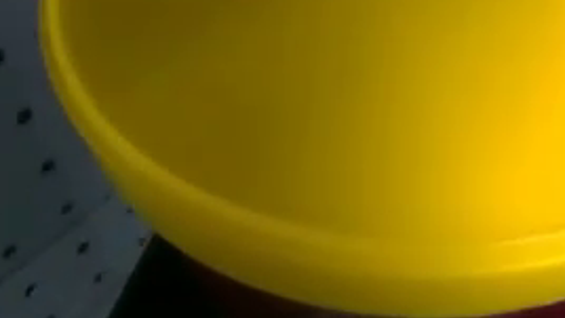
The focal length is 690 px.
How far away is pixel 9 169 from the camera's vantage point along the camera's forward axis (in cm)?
26.9

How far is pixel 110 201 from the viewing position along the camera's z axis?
31.0 centimetres

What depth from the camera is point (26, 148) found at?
271 mm

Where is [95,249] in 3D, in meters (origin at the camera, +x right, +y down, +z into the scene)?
(-0.082, 0.040, 0.316)

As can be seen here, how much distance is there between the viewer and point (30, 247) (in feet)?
0.954

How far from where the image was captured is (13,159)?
0.883ft

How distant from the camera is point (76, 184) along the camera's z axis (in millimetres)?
294

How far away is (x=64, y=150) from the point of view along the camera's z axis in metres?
0.282

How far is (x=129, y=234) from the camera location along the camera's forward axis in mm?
327

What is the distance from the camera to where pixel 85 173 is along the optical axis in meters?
0.294
